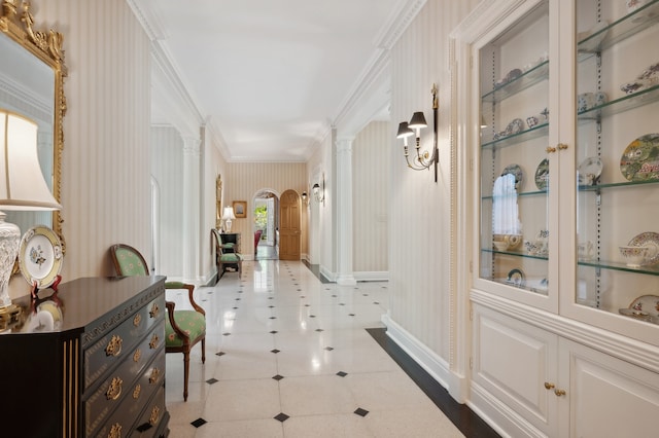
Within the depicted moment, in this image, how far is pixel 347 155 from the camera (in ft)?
25.6

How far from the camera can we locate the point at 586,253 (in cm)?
181

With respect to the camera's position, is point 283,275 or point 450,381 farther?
point 283,275

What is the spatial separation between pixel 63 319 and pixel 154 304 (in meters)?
0.81

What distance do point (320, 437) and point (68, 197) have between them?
2.25 metres

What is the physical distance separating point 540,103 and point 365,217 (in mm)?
6075

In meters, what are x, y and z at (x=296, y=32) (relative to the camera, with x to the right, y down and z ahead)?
(-0.38, -2.15, 4.18)

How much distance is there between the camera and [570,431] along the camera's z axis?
1843mm

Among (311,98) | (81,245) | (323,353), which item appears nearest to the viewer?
(81,245)

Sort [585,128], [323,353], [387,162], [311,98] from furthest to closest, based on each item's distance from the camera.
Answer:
[387,162] > [311,98] > [323,353] > [585,128]

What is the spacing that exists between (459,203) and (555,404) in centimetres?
142

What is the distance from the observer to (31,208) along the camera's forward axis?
1.38 m

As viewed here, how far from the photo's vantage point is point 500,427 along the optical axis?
7.69 ft

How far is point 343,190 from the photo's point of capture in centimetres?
777

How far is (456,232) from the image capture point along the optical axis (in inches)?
112

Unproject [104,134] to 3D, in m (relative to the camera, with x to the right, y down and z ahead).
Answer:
(-1.75, -0.66, 2.82)

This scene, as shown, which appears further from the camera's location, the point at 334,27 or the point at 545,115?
the point at 334,27

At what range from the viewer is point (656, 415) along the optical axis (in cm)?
146

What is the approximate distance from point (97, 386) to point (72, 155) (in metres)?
1.66

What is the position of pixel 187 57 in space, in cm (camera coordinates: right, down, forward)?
(-185, -211, 475)

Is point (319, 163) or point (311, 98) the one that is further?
point (319, 163)

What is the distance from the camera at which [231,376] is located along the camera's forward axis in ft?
10.6

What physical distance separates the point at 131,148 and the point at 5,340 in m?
2.55
